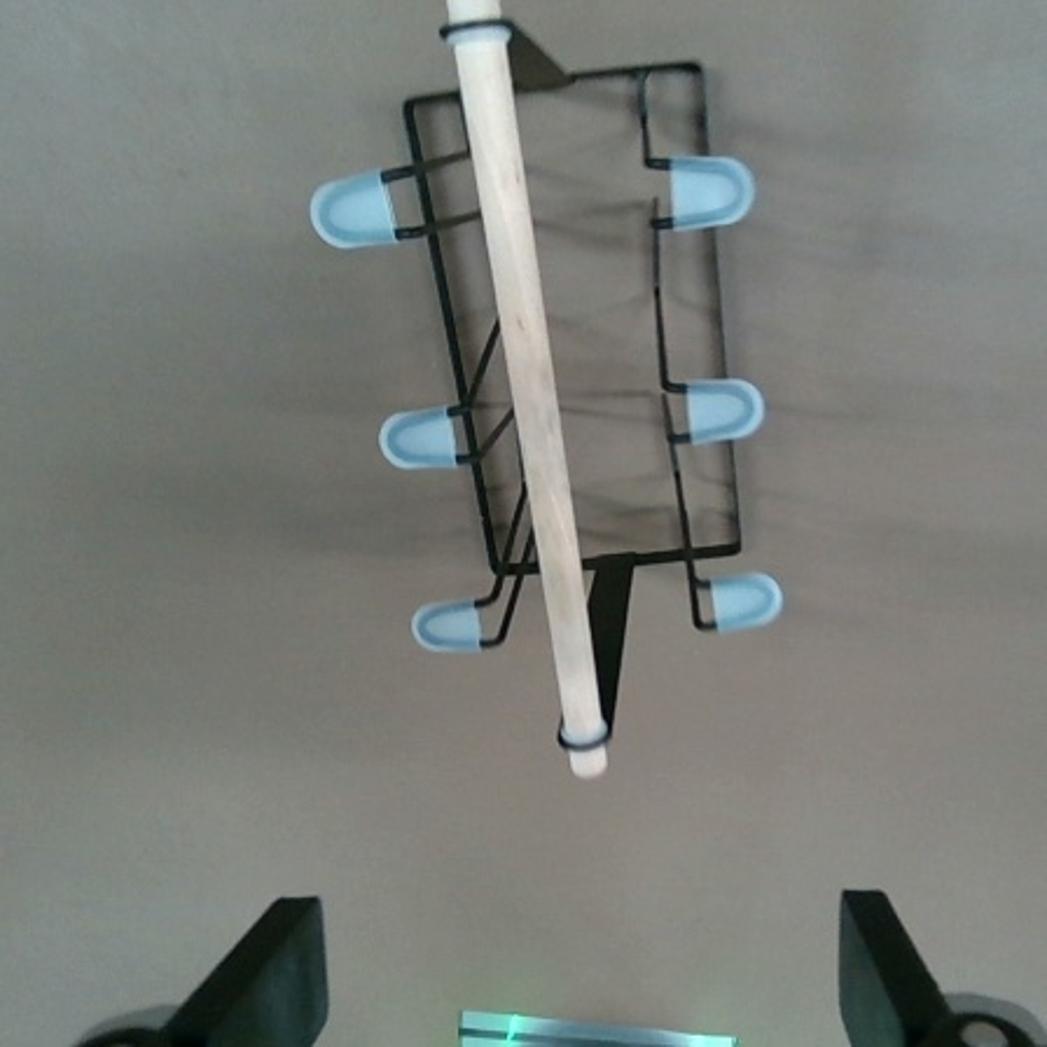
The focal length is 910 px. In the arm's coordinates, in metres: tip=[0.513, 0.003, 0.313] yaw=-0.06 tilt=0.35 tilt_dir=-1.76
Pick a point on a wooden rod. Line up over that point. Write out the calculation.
Wooden rod: at (482, 59)
Where the gripper would land: (651, 428)
Gap right in the image ≈ -0.034 m
Gap up in the image ≈ 0.148 m
Image right, in the arm's axes = (cos(yaw), sin(yaw)) = (cos(-0.06), sin(-0.06)) = (0.998, -0.060)
Image up, in the arm's axes = (-sin(yaw), cos(yaw)) = (0.060, 0.998)
Move = gap right * image right + gap up * image up = -0.034 * (0.998, -0.060) + 0.148 * (0.060, 0.998) = (-0.025, 0.150) m
Goal = tip + move = (0.513, 0.003) + (-0.025, 0.150) = (0.488, 0.153) m
Length of the move = sqrt((-0.025)^2 + 0.150^2) = 0.152 m
Already lined up (within 0.02 m)? 0.152 >= 0.02, so no
